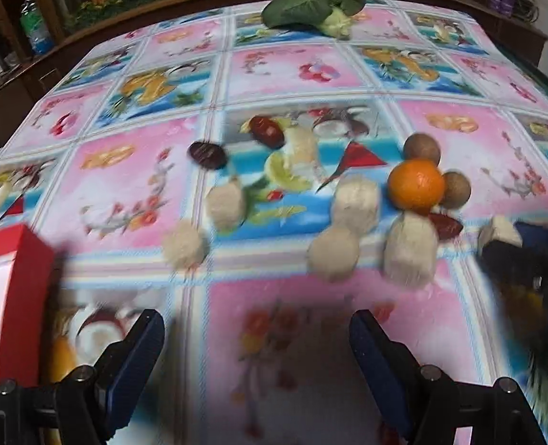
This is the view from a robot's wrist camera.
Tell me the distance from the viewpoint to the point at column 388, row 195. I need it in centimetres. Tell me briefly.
16.3cm or so.

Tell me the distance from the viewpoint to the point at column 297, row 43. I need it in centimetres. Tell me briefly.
32.1cm or so.

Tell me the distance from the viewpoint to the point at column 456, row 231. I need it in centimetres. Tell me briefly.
13.5cm or so.

